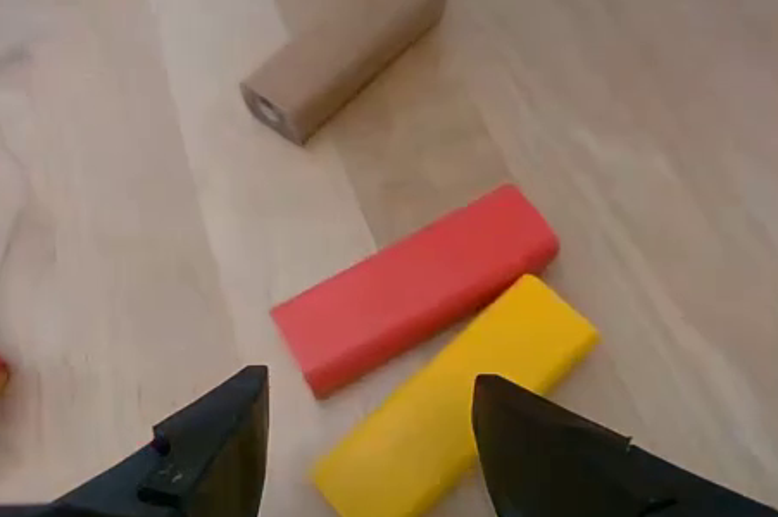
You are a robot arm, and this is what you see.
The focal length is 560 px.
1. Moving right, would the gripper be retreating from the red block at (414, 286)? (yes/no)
no
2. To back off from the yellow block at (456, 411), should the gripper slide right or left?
left
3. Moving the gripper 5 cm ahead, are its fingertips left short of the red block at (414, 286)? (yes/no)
no
